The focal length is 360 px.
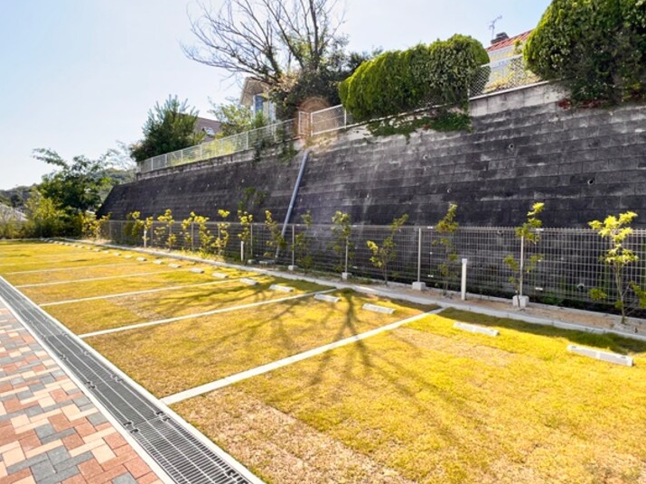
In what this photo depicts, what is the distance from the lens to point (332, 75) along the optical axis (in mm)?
14959

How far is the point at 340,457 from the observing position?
229 centimetres

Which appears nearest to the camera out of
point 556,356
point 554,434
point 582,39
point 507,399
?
point 554,434

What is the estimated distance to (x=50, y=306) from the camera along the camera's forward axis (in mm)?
6097

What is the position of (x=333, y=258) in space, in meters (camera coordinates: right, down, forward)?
(0.28, 0.42, 9.34)

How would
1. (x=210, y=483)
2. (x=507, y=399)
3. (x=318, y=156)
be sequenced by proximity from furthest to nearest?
1. (x=318, y=156)
2. (x=507, y=399)
3. (x=210, y=483)

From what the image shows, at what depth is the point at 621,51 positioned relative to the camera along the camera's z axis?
6.06 metres

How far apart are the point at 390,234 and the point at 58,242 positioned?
20450mm

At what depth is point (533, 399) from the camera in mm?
2980

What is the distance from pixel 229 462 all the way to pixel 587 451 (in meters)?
2.27

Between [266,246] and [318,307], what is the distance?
5443mm

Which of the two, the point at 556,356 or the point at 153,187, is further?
the point at 153,187

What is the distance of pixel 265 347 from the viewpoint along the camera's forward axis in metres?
4.22

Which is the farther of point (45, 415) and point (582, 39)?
point (582, 39)

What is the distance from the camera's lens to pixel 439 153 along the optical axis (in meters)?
8.79

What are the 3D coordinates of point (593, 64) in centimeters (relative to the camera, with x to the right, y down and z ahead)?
(494, -325, 647)

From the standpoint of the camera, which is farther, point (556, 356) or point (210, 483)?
point (556, 356)

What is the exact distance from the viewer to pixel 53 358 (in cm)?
390

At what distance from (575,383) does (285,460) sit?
2.71 m

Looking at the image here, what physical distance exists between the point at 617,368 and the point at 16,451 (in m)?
5.04

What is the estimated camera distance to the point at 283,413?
9.20 feet

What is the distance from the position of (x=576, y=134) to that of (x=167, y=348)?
7.78 metres

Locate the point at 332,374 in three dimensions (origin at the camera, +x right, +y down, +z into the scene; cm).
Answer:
(10, 126, 348)
